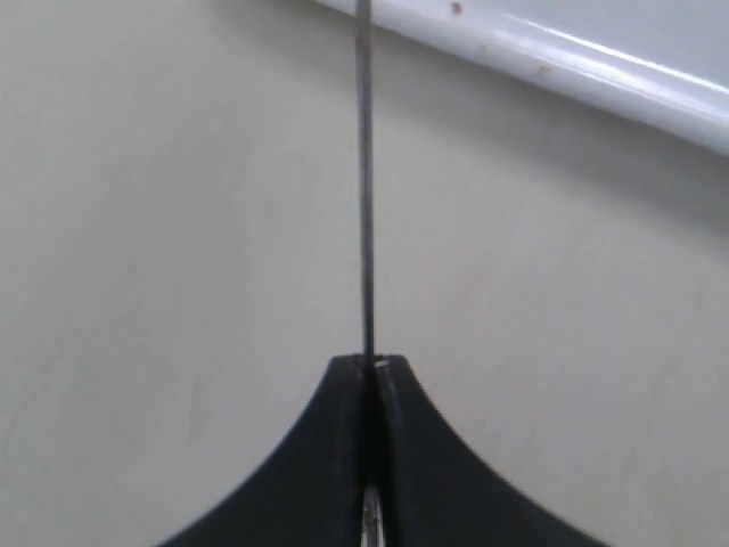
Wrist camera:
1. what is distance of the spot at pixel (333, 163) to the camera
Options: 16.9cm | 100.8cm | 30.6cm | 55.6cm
16.9cm
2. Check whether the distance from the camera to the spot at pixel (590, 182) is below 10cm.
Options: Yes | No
No
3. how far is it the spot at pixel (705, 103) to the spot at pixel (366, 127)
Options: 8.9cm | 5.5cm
8.9cm
